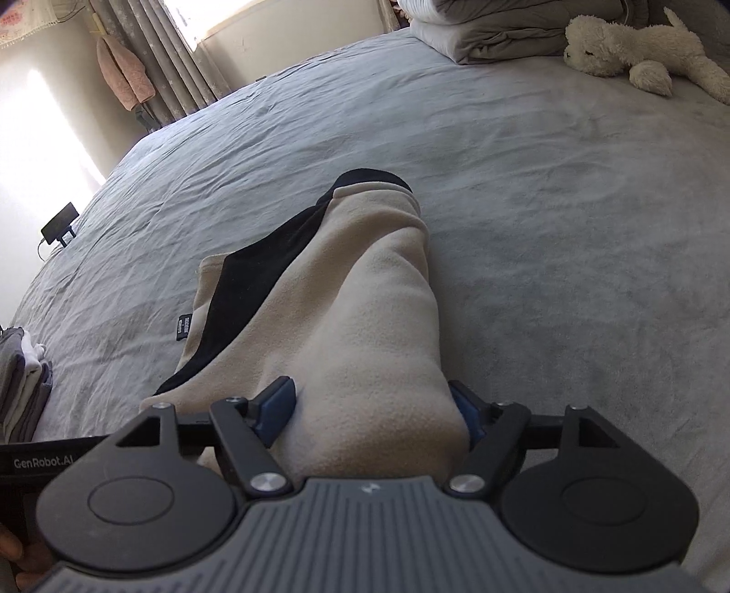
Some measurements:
Operator: The surface at (515,392) — depth?
Robot: around 6.3 inches
Operator: Check which of the surface at (116,391) and the surface at (175,107) is farther from the camera.
Robot: the surface at (175,107)
Operator: How far is the surface at (621,325) from me, looking through this camera?
Robot: around 6.2 inches
Operator: depth check: the surface at (409,252) vs the surface at (593,72), which is farther
Robot: the surface at (593,72)
Operator: How far is the surface at (621,325) located from the surface at (116,391)?
Robot: around 16.6 inches
